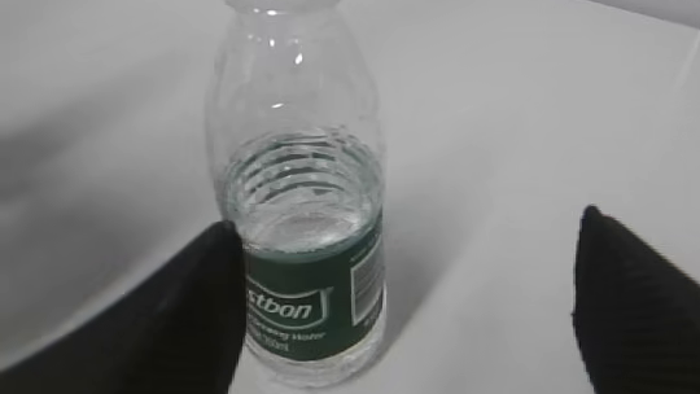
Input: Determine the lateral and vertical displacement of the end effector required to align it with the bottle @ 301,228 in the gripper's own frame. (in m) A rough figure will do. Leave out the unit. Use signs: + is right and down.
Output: (-0.03, 0.04)
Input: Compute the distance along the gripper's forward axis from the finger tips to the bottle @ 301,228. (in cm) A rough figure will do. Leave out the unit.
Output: 6
